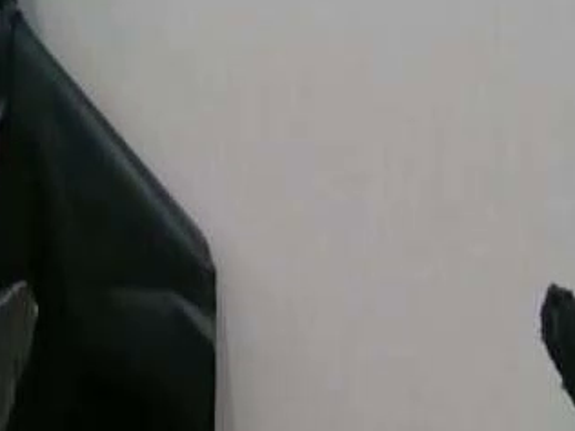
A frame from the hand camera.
What is the distance between the camera and the surface at <259, 342> in m? Just the number.

0.348

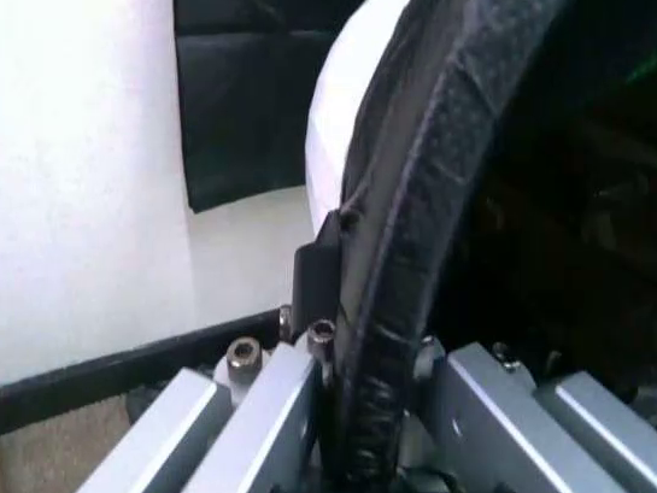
What is the distance between the camera and the surface at <99, 123> in m? Just the number.

0.307

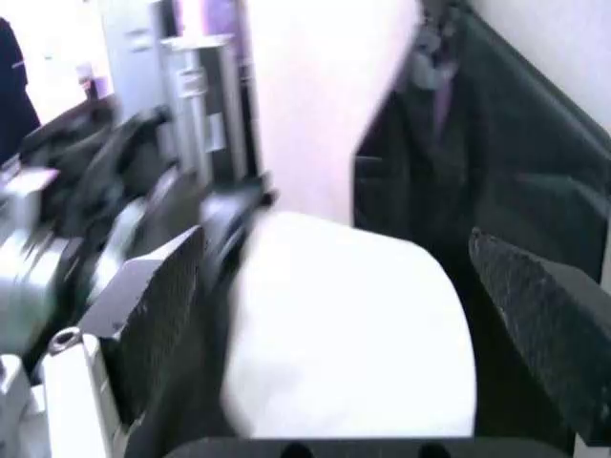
What is the distance between the camera and the surface at <587, 150> in m? Just the number.

0.237

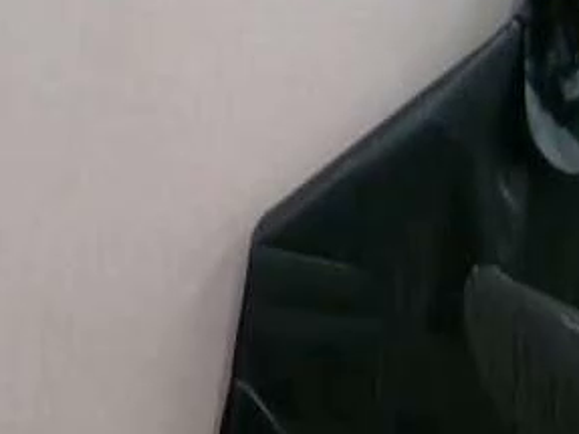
What is the distance between the camera and the surface at <190, 261> in m? Just the number.

0.365

